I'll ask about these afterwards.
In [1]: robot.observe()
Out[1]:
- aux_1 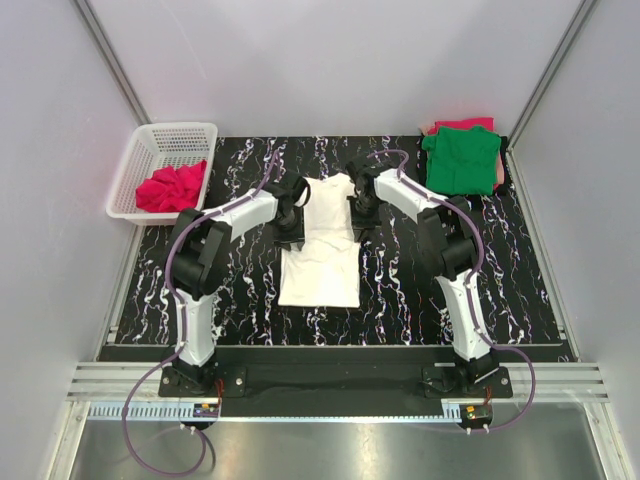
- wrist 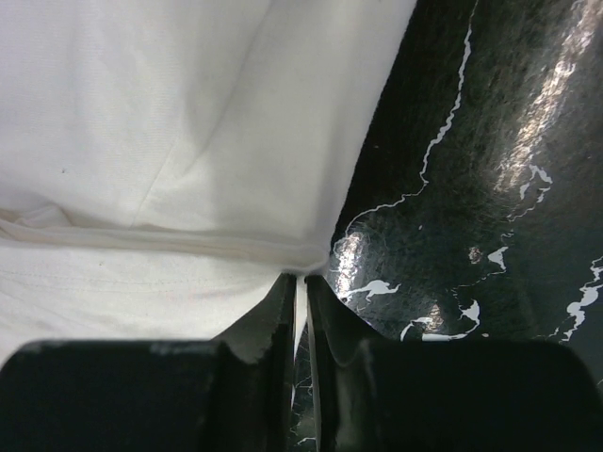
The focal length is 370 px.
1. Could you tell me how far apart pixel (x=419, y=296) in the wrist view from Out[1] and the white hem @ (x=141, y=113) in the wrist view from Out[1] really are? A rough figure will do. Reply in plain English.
Between pixel (x=419, y=296) in the wrist view from Out[1] and the white hem @ (x=141, y=113) in the wrist view from Out[1], the distance is 0.12 m.
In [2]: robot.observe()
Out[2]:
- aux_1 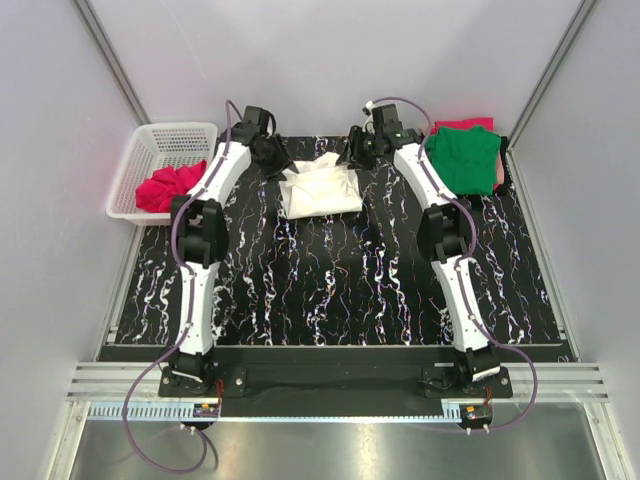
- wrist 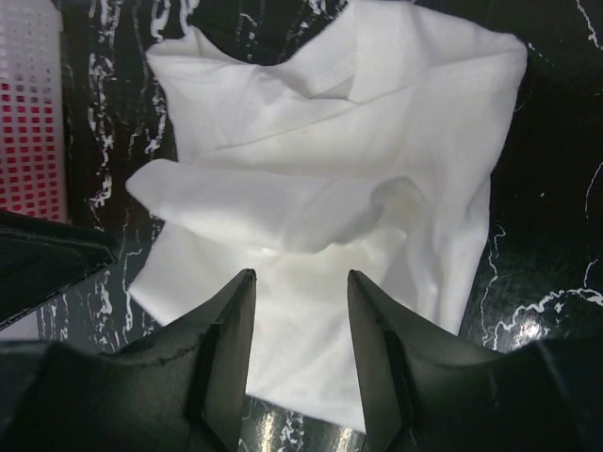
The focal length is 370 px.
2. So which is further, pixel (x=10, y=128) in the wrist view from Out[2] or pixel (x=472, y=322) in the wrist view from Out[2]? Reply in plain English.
Comparing pixel (x=10, y=128) in the wrist view from Out[2] with pixel (x=472, y=322) in the wrist view from Out[2], the object at greater depth is pixel (x=10, y=128) in the wrist view from Out[2].
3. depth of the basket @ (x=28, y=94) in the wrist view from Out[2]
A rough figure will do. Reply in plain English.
The distance from the camera to the basket @ (x=28, y=94) in the wrist view from Out[2] is 0.38 m.
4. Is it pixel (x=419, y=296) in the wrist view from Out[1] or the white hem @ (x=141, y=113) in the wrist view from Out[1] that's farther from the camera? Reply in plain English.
Of pixel (x=419, y=296) in the wrist view from Out[1] and the white hem @ (x=141, y=113) in the wrist view from Out[1], the camera is farther from pixel (x=419, y=296) in the wrist view from Out[1].
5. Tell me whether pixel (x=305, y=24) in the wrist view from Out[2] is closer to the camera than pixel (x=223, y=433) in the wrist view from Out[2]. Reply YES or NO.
NO.
